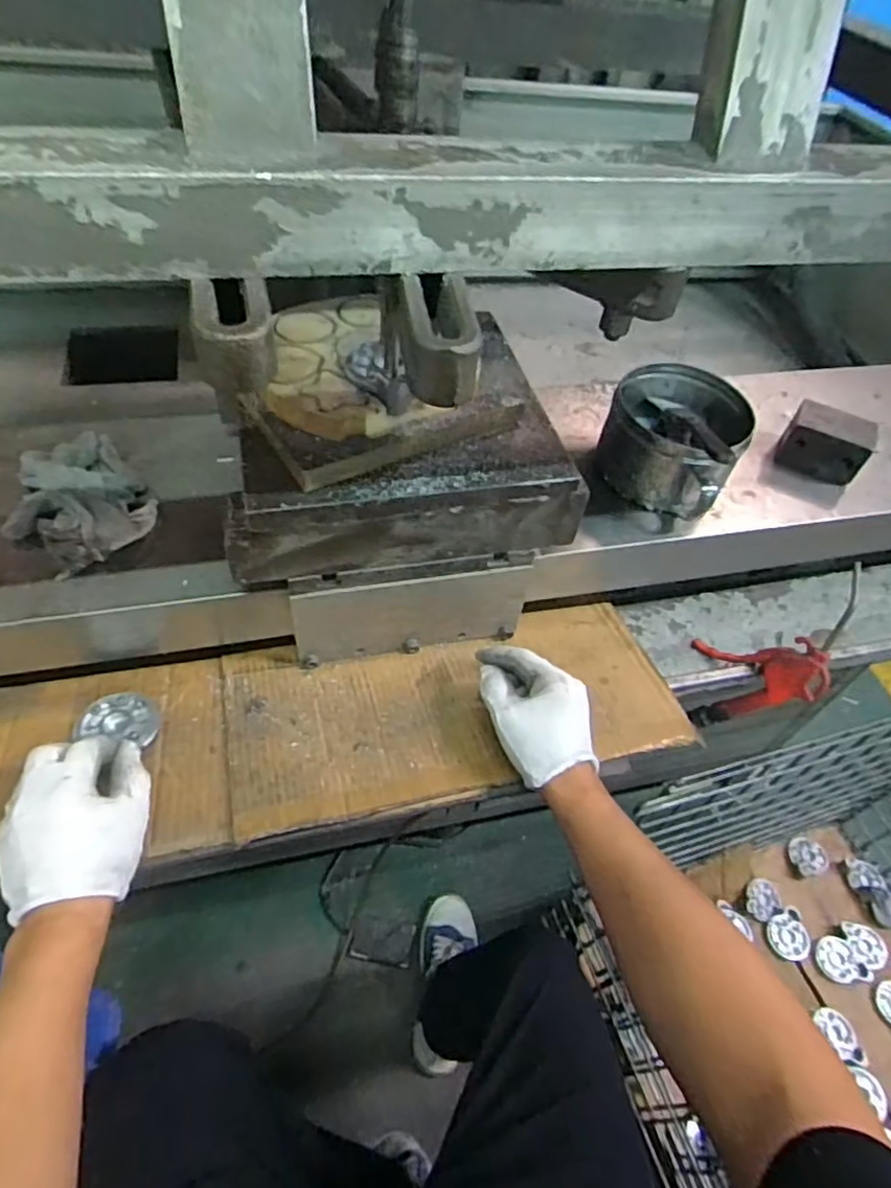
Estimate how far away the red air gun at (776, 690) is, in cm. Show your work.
Endpoints: (700, 654), (826, 652)
Physical size ≈ 13.4 cm
Size in pixels = √((826 - 700)² + (654 - 652)²) = 126 px
Focal length ≈ 660 px
Distance = focal length · physical size / size in pixels = 660 · 13.4 / 126 = 70.2 cm
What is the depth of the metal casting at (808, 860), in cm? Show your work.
Endpoints: (786, 858), (829, 858)
Physical size ≈ 8.1 cm
Size in pixels = 829 - 786 = 43 px
Distance = focal length · physical size / size in pixels = 660 · 8.1 / 43 = 124.3 cm
